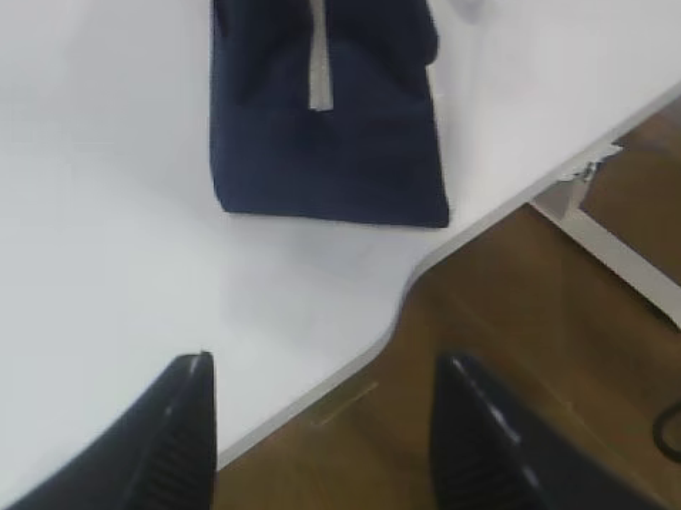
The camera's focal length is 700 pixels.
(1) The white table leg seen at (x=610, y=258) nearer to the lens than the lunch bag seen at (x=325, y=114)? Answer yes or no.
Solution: No
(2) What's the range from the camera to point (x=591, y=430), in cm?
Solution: 112.4
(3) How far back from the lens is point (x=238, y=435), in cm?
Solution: 33.2
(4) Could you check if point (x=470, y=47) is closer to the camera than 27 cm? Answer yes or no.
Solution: No
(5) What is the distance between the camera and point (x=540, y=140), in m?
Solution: 0.439
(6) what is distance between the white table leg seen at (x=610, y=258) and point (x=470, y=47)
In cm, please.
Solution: 89.8
